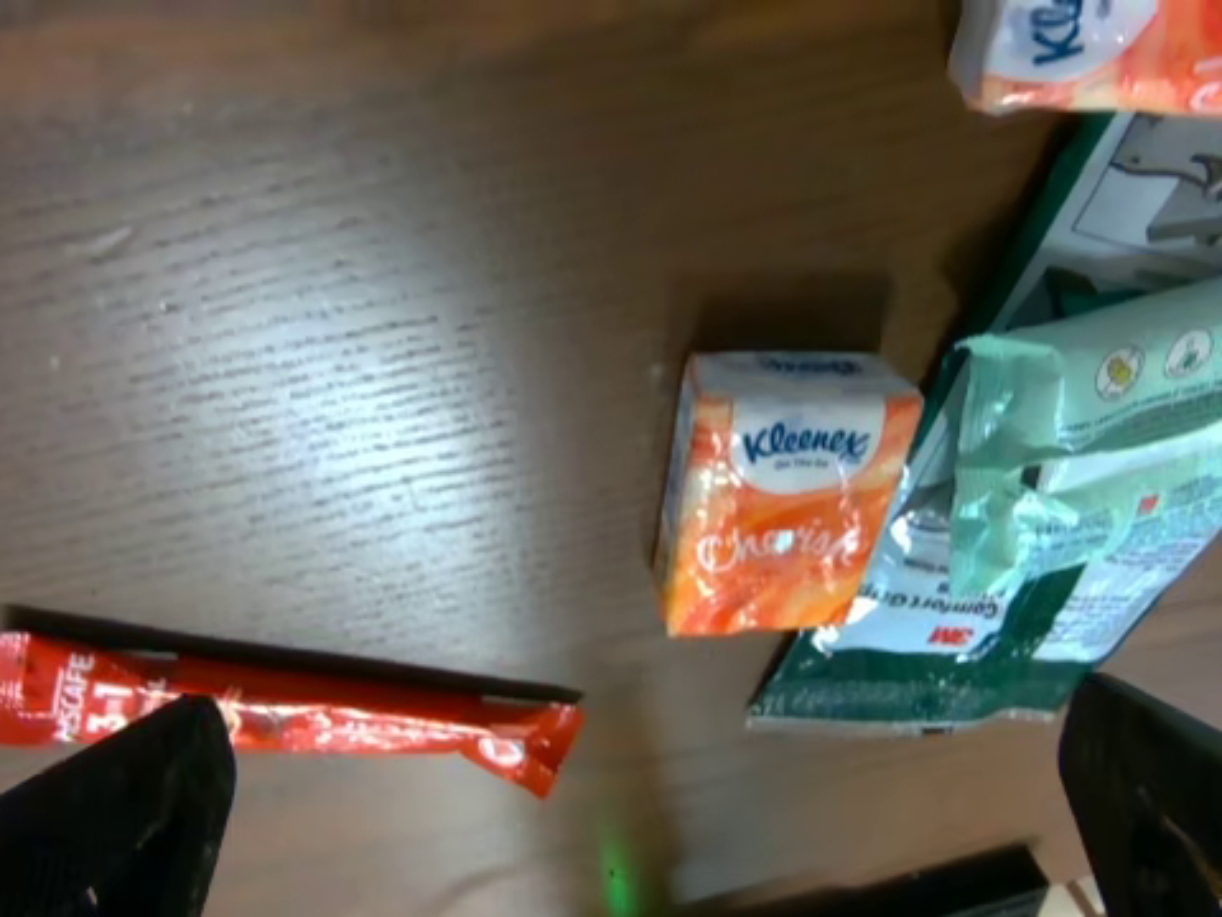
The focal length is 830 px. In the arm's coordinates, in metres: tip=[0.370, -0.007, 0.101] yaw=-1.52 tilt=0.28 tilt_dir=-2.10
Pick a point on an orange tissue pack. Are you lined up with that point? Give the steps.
Orange tissue pack: pixel (790, 490)
Where the gripper would land: (513, 342)
Gap right in the picture ~ 0.059 m
Gap up in the picture ~ -0.031 m
Picture right, in the arm's axes = (cos(yaw), sin(yaw)) = (cos(-1.52), sin(-1.52)) = (0.051, -0.999)
Picture up, in the arm's axes = (-sin(yaw), cos(yaw)) = (0.999, 0.051)
Move = gap right * picture right + gap up * picture up = 0.059 * (0.051, -0.999) + (-0.031) * (0.999, 0.051) = (-0.028, -0.061) m
Target = tip + move = (0.370, -0.007) + (-0.028, -0.061) = (0.342, -0.068) m
Length of the move = sqrt((-0.028)**2 + (-0.061)**2) = 0.067 m
Lined up (within 0.02 m)? 0.067 >= 0.02, so no
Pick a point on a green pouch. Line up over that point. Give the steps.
Green pouch: pixel (1095, 434)
Where the gripper would land: (513, 342)
Gap right in the picture ~ 0.131 m
Gap up in the picture ~ -0.020 m
Picture right, in the arm's axes = (cos(yaw), sin(yaw)) = (cos(-1.52), sin(-1.52)) = (0.051, -0.999)
Picture up, in the arm's axes = (-sin(yaw), cos(yaw)) = (0.999, 0.051)
Move = gap right * picture right + gap up * picture up = 0.131 * (0.051, -0.999) + (-0.020) * (0.999, 0.051) = (-0.013, -0.132) m
Target = tip + move = (0.370, -0.007) + (-0.013, -0.132) = (0.357, -0.139) m
Length of the move = sqrt((-0.013)**2 + (-0.132)**2) = 0.133 m
Lined up before moving (within 0.02 m)? 0.133 >= 0.02, so no
